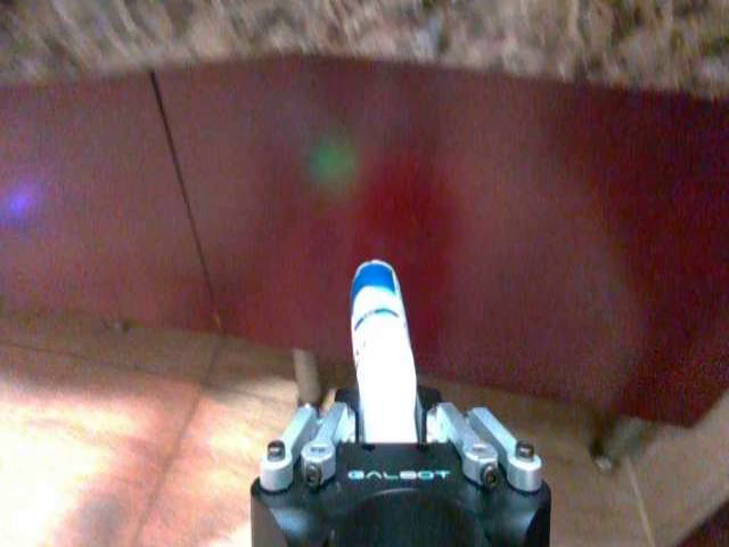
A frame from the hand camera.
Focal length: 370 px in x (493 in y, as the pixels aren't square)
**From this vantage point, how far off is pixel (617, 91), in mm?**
Its depth is about 344mm.

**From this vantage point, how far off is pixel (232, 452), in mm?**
Its depth is about 734mm.

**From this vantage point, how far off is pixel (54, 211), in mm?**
Its depth is about 545mm.

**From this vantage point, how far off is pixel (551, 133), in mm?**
Its depth is about 373mm.

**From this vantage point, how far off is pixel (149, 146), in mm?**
Its depth is about 462mm.

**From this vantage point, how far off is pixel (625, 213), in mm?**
Its depth is about 403mm.

